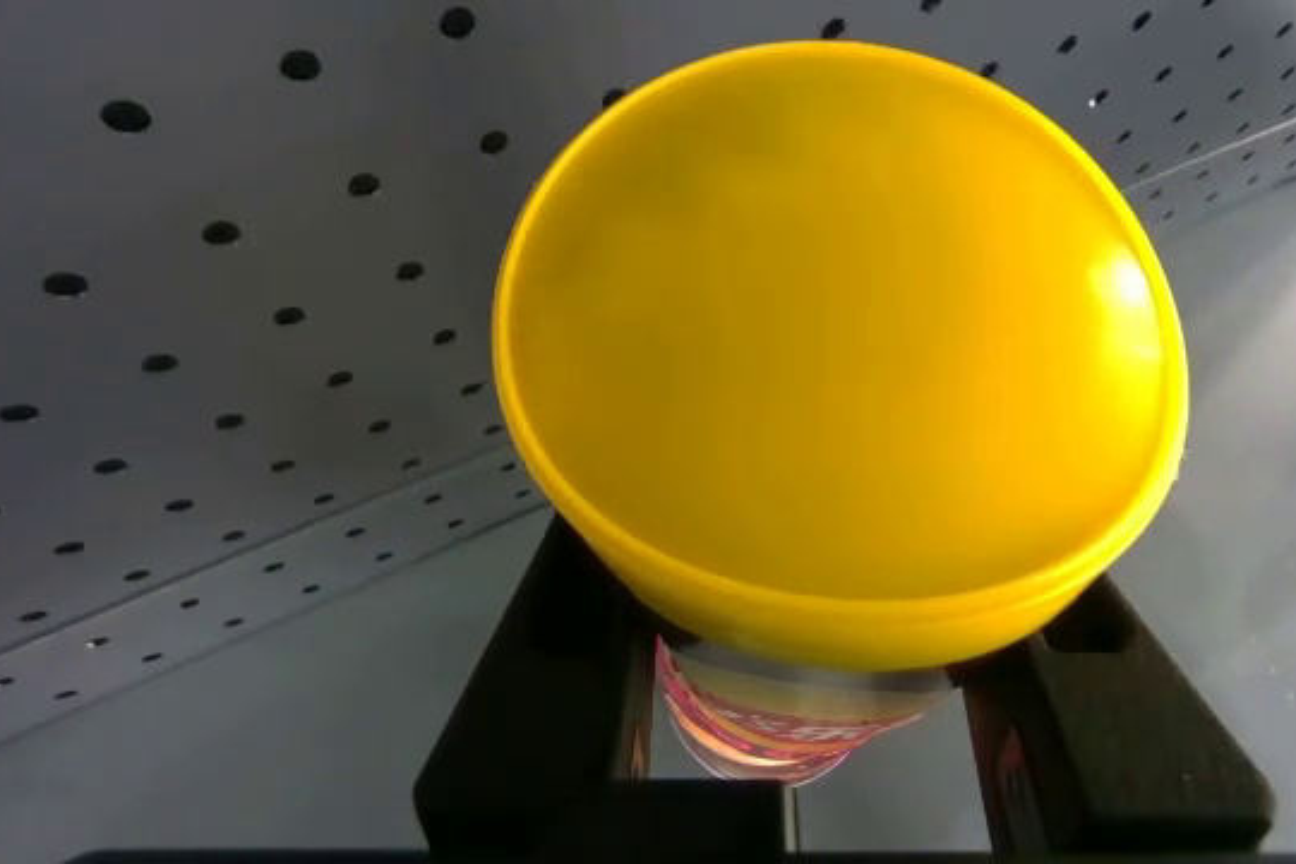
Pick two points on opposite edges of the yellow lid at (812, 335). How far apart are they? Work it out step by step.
Real size ~ 6.3 cm
Edges: (496, 371), (1167, 295)
Size in the image = sqrt((1167 - 496)**2 + (371 - 295)**2) = 675 px
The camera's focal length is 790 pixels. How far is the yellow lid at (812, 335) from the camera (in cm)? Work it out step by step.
Distance from the camera = focal length * real size / size in the image = 790 * 6.3 / 675 = 7.4 cm
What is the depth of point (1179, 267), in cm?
35.8
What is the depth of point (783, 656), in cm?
7.0
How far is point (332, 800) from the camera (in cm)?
24.5
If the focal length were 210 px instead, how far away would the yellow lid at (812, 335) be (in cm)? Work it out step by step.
Distance from the camera = focal length * real size / size in the image = 210 * 6.3 / 675 = 2.0 cm
